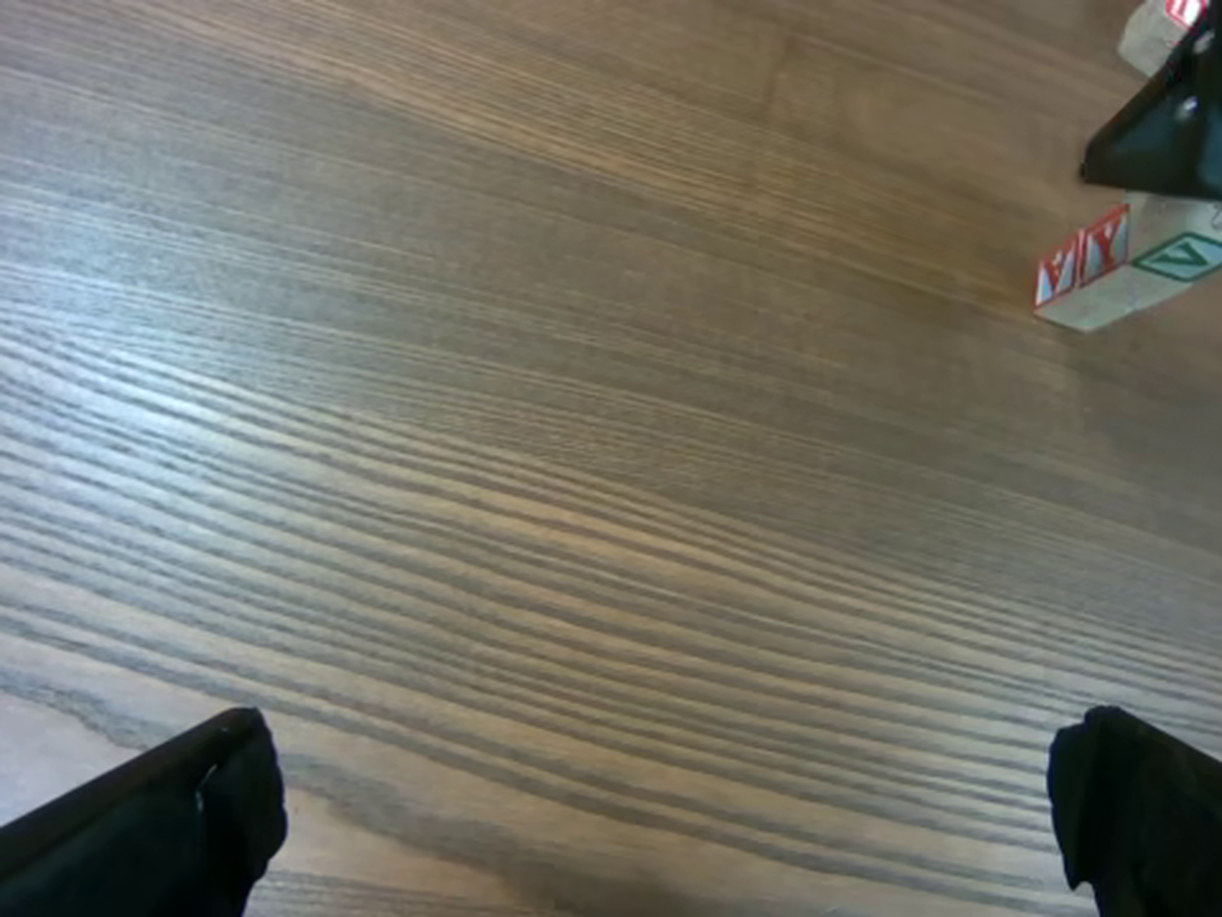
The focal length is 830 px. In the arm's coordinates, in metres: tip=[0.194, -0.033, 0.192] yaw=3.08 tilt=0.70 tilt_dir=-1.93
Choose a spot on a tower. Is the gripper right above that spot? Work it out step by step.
Tower: pixel (1149, 255)
Spot straight below the gripper: (535, 672)
Error right in the picture: about 0.218 m
Error up in the picture: about 0.155 m
Picture right, in the arm's axes = (cos(yaw), sin(yaw)) = (cos(3.08), sin(3.08)) = (-0.998, 0.062)
Picture up, in the arm's axes = (-sin(yaw), cos(yaw)) = (-0.062, -0.998)
Move = error right * picture right + error up * picture up = 0.218 * (-0.998, 0.062) + 0.155 * (-0.062, -0.998) = (-0.227, -0.141) m
Target = tip + move = (0.194, -0.033) + (-0.227, -0.141) = (-0.033, -0.174) m
Distance to move = sqrt((-0.227)^2 + (-0.141)^2) = 0.267 m
Lined up (within 0.02 m)? 0.267 >= 0.02, so no
